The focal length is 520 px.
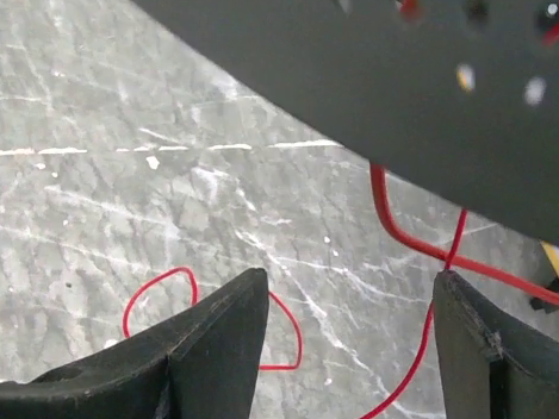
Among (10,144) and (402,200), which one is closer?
(10,144)

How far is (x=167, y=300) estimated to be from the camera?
1.061 feet

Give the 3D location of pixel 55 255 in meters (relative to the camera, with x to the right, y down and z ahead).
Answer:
(-0.124, 0.026, 0.317)

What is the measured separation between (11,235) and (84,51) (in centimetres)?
12.1

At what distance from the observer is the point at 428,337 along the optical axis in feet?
1.164

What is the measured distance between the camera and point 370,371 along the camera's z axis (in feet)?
1.112

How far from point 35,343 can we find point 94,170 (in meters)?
0.102

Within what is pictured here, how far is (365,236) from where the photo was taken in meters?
0.362

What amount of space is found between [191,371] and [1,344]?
0.252 meters

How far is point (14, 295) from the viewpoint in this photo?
30.8cm

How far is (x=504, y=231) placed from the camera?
390 millimetres

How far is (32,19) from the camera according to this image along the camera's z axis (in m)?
0.347

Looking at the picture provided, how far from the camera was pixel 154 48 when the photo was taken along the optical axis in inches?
14.19

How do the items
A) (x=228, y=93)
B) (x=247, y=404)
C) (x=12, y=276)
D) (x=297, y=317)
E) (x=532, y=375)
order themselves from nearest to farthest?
(x=532, y=375), (x=247, y=404), (x=12, y=276), (x=297, y=317), (x=228, y=93)

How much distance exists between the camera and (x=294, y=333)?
33.5 centimetres

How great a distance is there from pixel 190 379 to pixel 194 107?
0.288m

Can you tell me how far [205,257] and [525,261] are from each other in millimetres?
247

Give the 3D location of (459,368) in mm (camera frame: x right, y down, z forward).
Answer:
(36, 32, 99)

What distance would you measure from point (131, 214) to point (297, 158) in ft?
0.370

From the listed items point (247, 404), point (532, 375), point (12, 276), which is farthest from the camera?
point (12, 276)

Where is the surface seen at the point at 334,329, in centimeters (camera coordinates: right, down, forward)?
(3.7, 7.9, 34.1)

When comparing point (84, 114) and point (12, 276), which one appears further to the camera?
point (84, 114)

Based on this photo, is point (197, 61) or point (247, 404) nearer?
point (247, 404)
